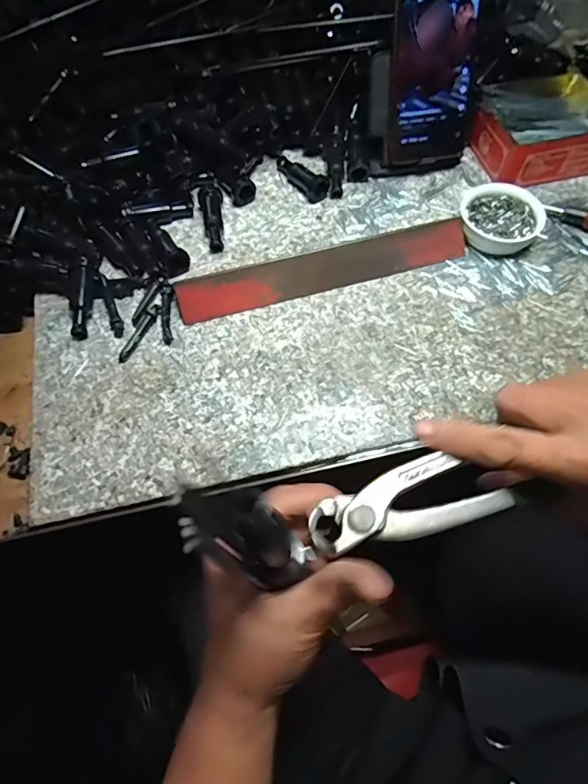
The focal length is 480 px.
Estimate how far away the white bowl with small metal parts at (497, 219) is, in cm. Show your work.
Opposite edges: (459, 216), (547, 216)
Actual span: about 8.0 cm
Span in pixels = 547 - 459 = 88 px
Depth = focal length * actual span / span in pixels = 480 * 8.0 / 88 = 43.6 cm
